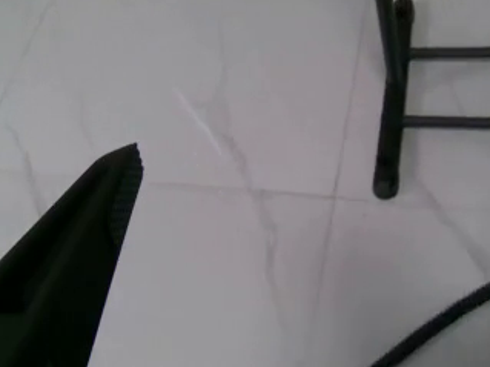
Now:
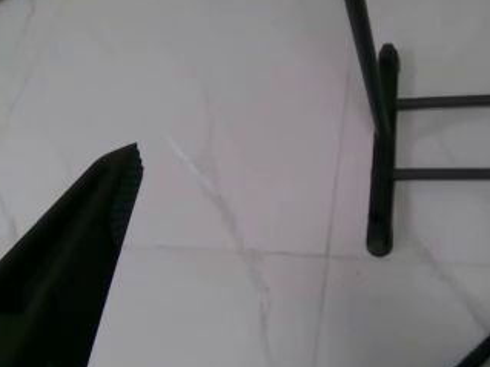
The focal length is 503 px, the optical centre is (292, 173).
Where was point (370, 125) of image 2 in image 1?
[383, 72]
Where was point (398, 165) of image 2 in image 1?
[408, 112]
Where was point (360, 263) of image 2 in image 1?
[366, 205]
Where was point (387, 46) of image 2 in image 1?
out of view
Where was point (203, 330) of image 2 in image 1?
[211, 264]
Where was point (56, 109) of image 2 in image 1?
[70, 50]
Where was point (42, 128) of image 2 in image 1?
[56, 67]
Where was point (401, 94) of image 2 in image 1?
[415, 43]
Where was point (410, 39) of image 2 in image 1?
out of view
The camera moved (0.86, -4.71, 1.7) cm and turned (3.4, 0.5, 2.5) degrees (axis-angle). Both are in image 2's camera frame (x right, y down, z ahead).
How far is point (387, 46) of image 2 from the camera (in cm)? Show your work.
Match in image 1: out of view, so can't triangulate
Depth ≈ 92.3 cm
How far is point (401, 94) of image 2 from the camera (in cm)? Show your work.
Match in image 1: (415, 43)
Lens distortion: small
With the camera's turn undone = (415, 43) rotated by (-3.4, -0.5, -2.5) degrees = (404, 70)
Parallax in y = 70 - 94 = -24 px
Pixels from centre = 70 - 173 = -103 px
Depth = (focal length · move down - pixels from centre · move ahead) / parallax = (503 · (-4.71) - (-103) · 1.7) / (-24) = (-2369.13 - (-175.1)) / (-24) = -2194.03 / (-24) = 91.4 cm
